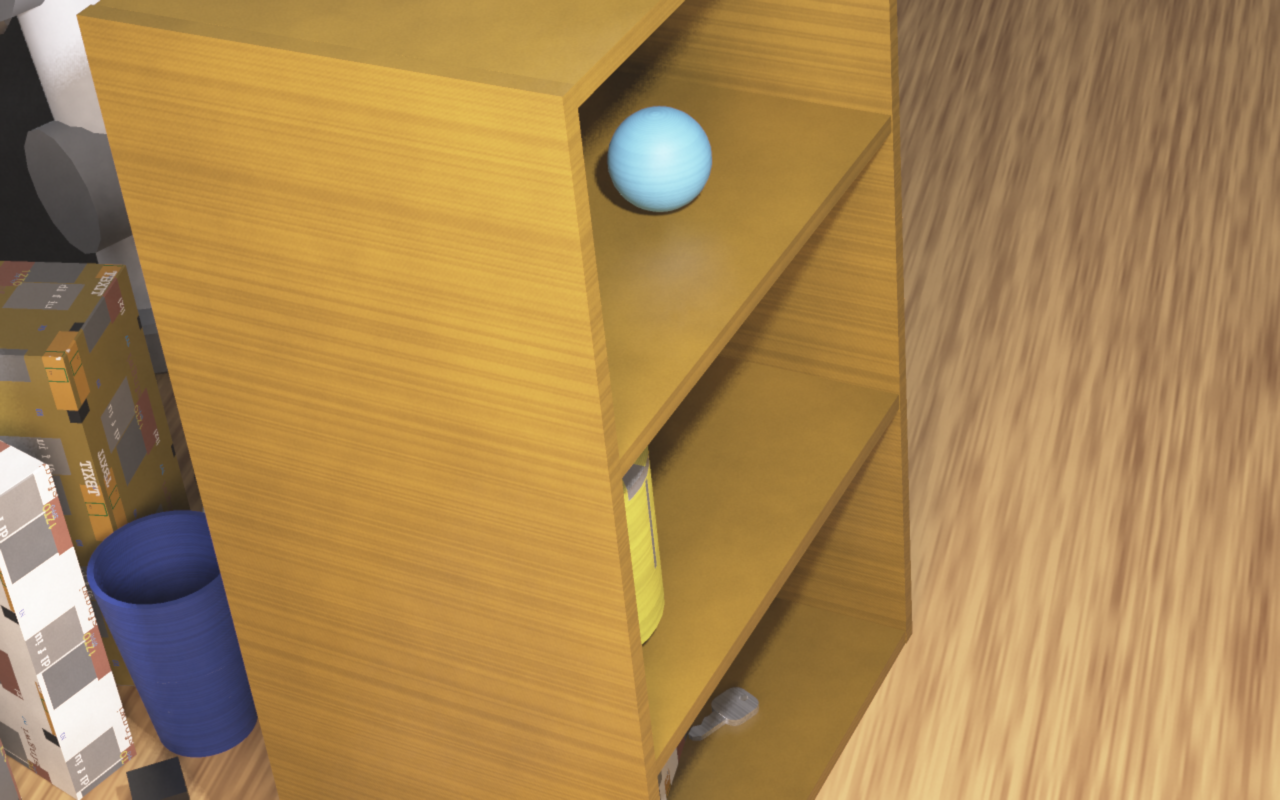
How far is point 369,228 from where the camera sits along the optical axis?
0.730m

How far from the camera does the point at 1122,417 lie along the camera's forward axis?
3.981 ft

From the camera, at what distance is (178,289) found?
2.594ft

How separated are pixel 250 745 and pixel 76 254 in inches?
55.09

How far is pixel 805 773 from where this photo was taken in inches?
39.90

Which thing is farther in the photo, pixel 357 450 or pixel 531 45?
pixel 357 450

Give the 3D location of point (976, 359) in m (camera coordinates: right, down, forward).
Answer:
(0.187, -0.023, 1.268)

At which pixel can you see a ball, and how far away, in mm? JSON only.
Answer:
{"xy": [659, 159], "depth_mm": 847}

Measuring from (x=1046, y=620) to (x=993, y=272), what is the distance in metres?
0.304

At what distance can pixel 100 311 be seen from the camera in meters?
1.027

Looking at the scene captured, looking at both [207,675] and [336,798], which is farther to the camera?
[207,675]

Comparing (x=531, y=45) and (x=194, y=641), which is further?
(x=194, y=641)

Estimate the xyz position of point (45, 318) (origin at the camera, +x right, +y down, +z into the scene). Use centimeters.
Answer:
(-26.6, -3.6, 101.9)

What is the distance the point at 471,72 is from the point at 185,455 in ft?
2.063

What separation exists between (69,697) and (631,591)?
0.358m

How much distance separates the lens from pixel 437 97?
684 millimetres

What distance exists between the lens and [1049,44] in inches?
61.18

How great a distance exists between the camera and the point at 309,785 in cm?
93.2
